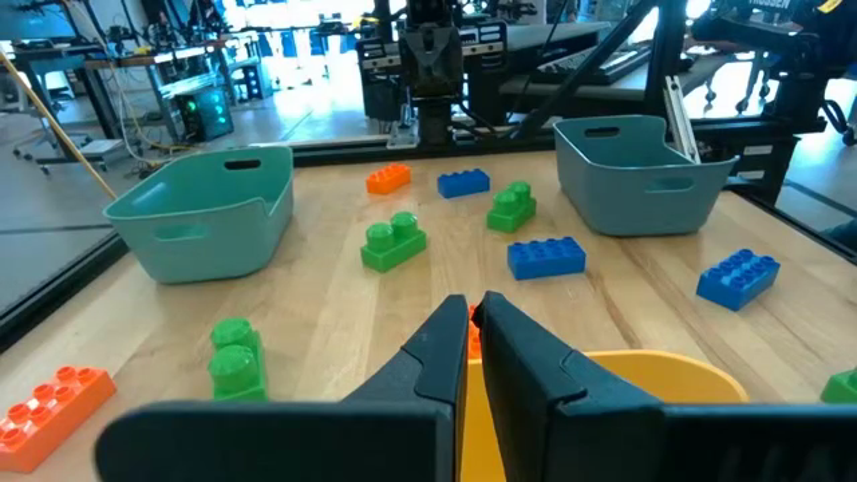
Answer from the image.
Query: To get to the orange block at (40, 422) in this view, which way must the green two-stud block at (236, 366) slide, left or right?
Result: left
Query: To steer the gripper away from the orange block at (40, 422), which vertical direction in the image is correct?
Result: up
